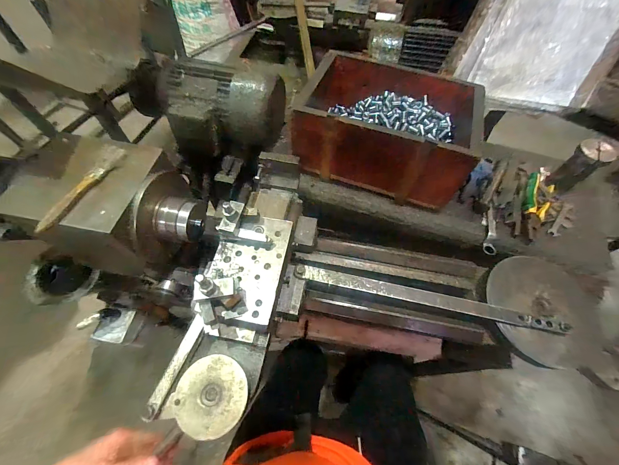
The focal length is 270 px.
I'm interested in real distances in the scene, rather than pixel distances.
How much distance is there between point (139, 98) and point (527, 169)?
93.7 centimetres

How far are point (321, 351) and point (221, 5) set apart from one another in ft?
6.966

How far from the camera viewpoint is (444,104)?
24.96 inches

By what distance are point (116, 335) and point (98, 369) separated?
0.862 meters

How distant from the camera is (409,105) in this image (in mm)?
622

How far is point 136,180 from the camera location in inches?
15.08

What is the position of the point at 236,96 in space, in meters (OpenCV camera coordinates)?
(-0.159, -0.295, 0.590)

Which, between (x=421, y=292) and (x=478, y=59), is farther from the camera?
(x=478, y=59)

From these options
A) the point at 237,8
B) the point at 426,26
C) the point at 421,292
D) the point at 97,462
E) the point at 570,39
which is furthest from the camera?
the point at 237,8

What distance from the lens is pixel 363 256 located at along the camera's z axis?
54.7 centimetres

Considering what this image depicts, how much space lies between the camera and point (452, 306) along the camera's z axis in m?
0.468

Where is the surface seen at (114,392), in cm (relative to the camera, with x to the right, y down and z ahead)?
(-88.9, 72.6, 123.6)

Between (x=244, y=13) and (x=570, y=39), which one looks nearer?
(x=570, y=39)

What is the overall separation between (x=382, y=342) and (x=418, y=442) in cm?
23.2

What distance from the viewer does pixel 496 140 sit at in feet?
3.855

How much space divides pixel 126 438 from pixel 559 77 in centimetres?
101.7

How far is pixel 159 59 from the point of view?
618mm

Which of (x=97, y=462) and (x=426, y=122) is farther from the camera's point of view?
(x=426, y=122)

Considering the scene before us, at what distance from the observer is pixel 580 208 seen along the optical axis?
63.4 centimetres

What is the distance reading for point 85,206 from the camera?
37.0 centimetres

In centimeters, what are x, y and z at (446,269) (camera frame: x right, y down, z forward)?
(27.4, 7.4, 54.2)

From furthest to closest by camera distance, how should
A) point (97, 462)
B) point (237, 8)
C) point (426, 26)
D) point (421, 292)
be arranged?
point (237, 8) → point (426, 26) → point (421, 292) → point (97, 462)

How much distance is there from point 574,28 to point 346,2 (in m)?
0.699
